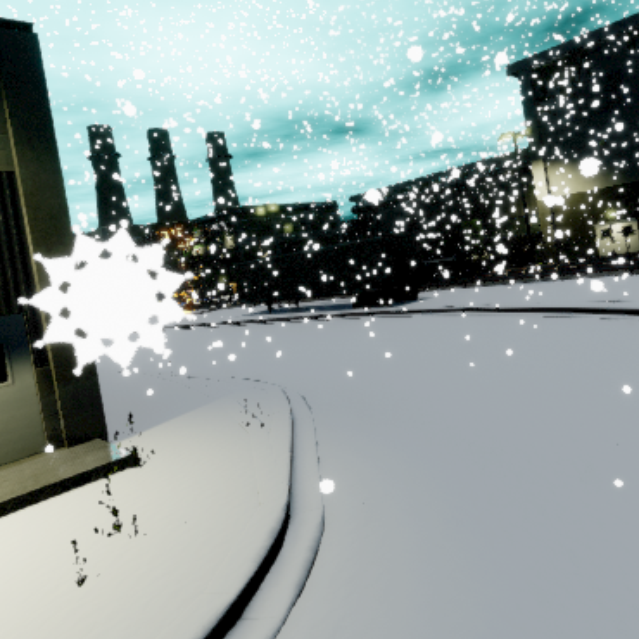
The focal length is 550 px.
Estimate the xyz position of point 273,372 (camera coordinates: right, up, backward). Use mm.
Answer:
(-1277, -1525, -17117)

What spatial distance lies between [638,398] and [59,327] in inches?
387

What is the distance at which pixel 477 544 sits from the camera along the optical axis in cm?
556

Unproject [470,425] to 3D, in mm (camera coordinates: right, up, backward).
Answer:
(2507, -1713, -8999)

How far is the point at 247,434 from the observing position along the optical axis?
10.1 meters

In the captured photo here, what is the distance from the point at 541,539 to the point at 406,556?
133cm

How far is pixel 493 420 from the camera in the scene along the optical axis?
9.04 m

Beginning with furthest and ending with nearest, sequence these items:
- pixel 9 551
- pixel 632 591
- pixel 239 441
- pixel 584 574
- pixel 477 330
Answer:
pixel 477 330 > pixel 239 441 > pixel 9 551 > pixel 584 574 > pixel 632 591

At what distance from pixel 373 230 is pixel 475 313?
48836 millimetres

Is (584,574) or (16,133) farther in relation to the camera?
(16,133)

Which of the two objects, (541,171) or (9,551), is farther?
(541,171)

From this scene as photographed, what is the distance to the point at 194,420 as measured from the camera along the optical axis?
1176 cm

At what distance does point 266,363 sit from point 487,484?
1275cm

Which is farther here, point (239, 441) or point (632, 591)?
point (239, 441)

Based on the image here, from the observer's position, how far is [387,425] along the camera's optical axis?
9.87m

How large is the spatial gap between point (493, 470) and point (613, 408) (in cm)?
280

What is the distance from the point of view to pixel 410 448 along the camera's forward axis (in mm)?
8564

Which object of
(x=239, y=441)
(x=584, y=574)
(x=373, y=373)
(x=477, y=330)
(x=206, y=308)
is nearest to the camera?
(x=584, y=574)

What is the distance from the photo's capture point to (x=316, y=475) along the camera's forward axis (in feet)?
26.3

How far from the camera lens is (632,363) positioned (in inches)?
421

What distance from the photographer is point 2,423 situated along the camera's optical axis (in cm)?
1031

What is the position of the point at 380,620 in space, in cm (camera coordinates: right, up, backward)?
(54, -247, -479)

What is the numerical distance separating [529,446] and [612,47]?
38.2m
